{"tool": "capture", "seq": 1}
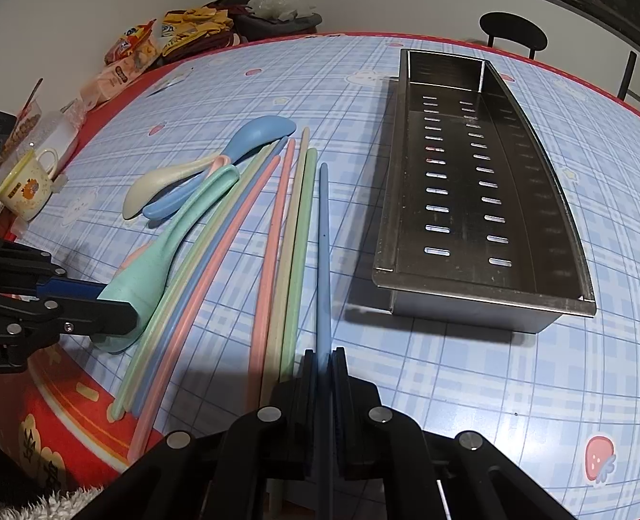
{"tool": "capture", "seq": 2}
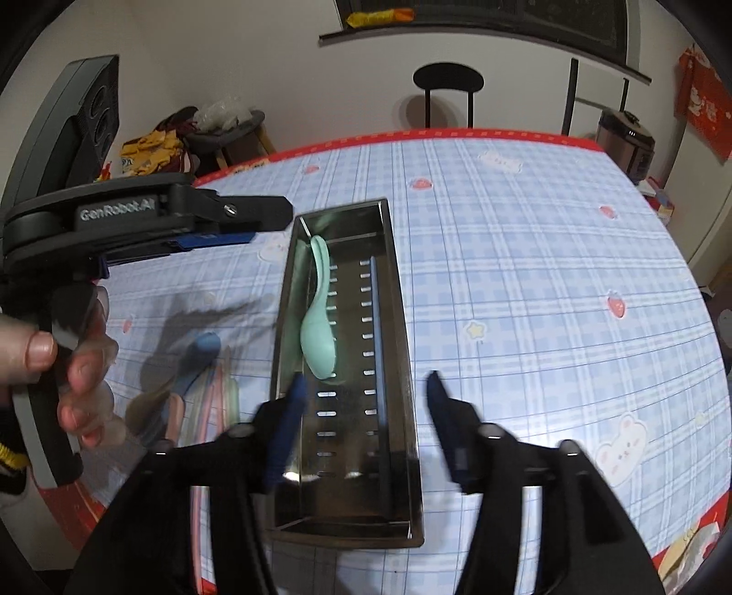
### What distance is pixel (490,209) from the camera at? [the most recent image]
Maybe 290 millimetres.

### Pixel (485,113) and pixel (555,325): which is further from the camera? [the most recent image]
The more distant is pixel (485,113).

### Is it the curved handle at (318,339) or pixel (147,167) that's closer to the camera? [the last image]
The curved handle at (318,339) is closer to the camera.

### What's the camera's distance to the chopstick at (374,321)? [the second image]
I'd estimate 238 millimetres.

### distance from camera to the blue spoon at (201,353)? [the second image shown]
Approximately 251 millimetres.

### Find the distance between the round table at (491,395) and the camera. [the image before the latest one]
106 millimetres.

